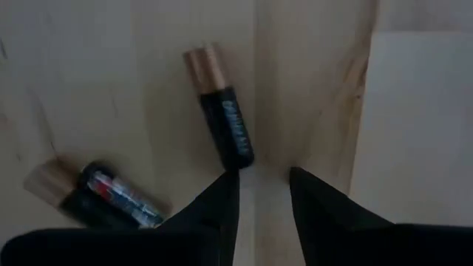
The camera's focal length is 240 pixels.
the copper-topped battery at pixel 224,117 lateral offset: Left by 1.6 cm
